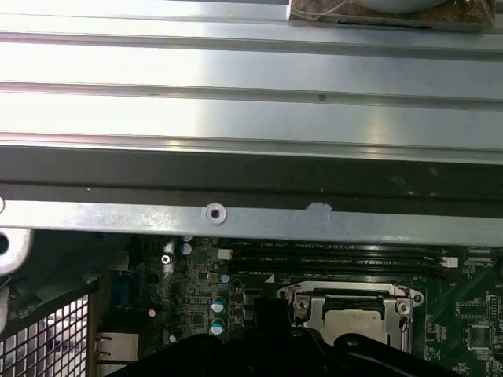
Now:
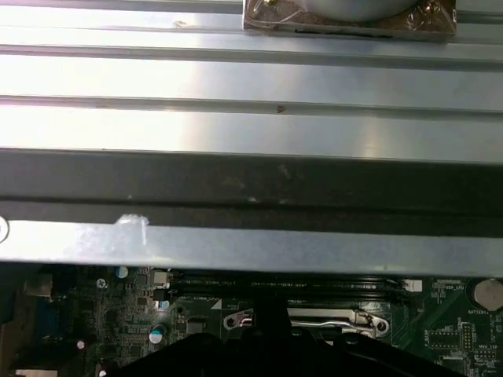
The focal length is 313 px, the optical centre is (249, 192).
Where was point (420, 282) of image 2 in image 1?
[456, 259]
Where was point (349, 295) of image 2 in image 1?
[389, 271]
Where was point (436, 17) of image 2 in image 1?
[476, 9]
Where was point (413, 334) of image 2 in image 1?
[446, 305]
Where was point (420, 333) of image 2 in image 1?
[452, 304]
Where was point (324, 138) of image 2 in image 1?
[365, 126]
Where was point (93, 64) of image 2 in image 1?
[145, 54]
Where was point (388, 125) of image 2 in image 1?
[424, 114]
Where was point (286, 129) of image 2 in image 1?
[329, 118]
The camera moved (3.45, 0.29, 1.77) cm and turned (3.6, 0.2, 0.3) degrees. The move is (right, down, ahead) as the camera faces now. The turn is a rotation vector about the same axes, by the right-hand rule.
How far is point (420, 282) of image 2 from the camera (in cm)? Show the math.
Match in image 1: (456, 259)
Lens distortion: small
With the camera's turn undone = (456, 259) rotated by (-3.6, -0.2, -0.3) degrees = (458, 279)
Parallax in x = 458 - 420 = 38 px
Pixels from centre = 458 - 249 = 209 px
Depth = (focal length * move right - pixels from centre * move ahead) / parallax = (313 * 3.45 - 209 * 1.77) / 38 = (1079.85 - 369.93) / 38 = 709.92 / 38 = 18.7 cm
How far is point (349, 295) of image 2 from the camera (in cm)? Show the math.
Match in image 1: (389, 271)
Lens distortion: small
With the camera's turn undone = (389, 271) rotated by (-3.6, -0.2, -0.3) degrees = (391, 291)
Parallax in x = 391 - 349 = 42 px
Pixels from centre = 391 - 249 = 142 px
Depth = (focal length * move right - pixels from centre * move ahead) / parallax = (313 * 3.45 - 142 * 1.77) / 42 = (1079.85 - 251.34) / 42 = 828.51 / 42 = 19.7 cm
